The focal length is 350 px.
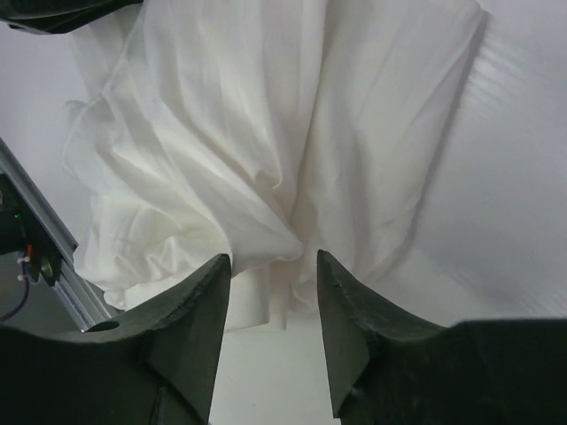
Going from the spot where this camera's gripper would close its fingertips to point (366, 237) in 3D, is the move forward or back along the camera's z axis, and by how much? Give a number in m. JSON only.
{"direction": "forward", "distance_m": 0.041}

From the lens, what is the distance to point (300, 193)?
0.200 m

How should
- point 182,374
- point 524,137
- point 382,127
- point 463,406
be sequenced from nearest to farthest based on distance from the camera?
point 463,406
point 182,374
point 524,137
point 382,127

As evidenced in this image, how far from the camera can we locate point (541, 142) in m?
0.138

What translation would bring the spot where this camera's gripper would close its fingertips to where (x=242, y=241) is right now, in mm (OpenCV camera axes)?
(-16, -6, 23)

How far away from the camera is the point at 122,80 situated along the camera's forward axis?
260 millimetres

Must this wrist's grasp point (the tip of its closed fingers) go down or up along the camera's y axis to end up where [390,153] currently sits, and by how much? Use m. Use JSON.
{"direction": "up", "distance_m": 0.050}

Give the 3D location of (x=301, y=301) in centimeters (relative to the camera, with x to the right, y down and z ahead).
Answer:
(1.0, 5.4, 21.7)

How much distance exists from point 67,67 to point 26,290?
44.1 centimetres

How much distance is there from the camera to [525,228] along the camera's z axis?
0.484 feet

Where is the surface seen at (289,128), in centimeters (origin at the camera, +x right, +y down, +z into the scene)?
(0.2, -4.6, 18.9)

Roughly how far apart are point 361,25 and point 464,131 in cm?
7.2

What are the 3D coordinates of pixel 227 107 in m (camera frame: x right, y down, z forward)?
(-0.033, -0.061, 0.199)

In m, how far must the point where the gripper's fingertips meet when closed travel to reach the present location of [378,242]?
0.067

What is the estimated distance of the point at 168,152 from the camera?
0.213 m

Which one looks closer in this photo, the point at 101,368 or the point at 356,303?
the point at 101,368

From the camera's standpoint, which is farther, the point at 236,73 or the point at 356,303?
the point at 236,73

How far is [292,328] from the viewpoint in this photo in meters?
0.243

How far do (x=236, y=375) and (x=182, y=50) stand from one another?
25.2 centimetres

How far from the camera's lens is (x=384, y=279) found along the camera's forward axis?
0.193 meters

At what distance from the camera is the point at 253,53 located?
0.186 m

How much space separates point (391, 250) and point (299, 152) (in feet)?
0.235

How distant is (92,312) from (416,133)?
45.9cm

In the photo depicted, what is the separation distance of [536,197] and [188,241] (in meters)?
0.178

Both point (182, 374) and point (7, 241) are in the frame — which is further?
point (7, 241)

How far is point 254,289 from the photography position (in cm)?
18.4

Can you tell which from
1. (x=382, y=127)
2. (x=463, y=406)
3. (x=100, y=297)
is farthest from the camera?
(x=100, y=297)
